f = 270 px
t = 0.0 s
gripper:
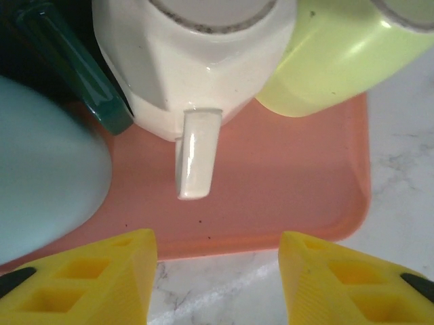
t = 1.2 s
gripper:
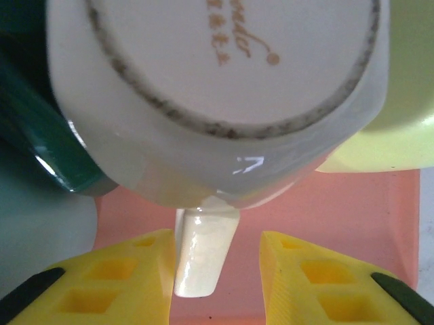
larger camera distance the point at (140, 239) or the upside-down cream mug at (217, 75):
point at (140, 239)
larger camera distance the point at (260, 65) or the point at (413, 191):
point at (413, 191)
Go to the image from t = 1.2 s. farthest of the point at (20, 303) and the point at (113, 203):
point at (113, 203)
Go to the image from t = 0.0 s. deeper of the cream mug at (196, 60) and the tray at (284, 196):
tray
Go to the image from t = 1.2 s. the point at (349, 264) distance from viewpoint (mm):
67
